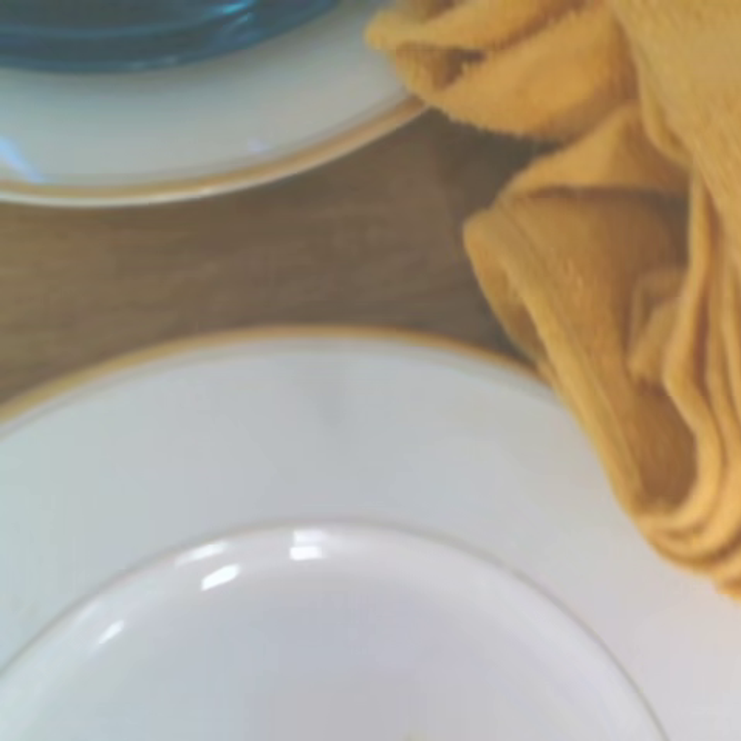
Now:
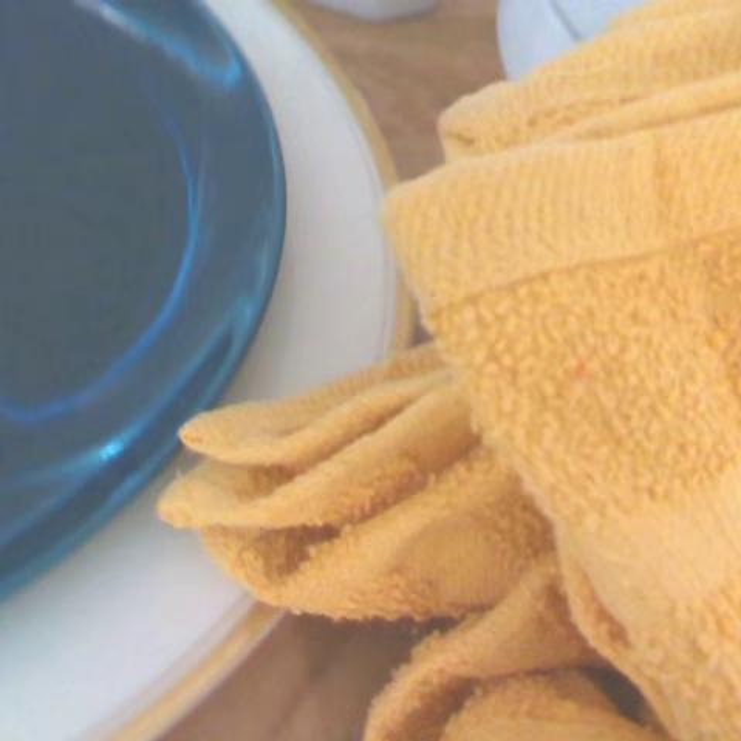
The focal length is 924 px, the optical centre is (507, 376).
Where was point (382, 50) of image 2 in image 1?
out of view
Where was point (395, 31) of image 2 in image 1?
out of view
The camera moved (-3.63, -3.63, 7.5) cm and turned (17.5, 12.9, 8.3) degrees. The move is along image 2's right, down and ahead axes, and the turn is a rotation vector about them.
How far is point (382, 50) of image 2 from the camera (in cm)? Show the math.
In image 1: out of view, so can't triangulate
Depth by eye ≈ 27.5 cm
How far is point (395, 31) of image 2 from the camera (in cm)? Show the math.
In image 1: out of view, so can't triangulate
Depth by eye ≈ 28.1 cm
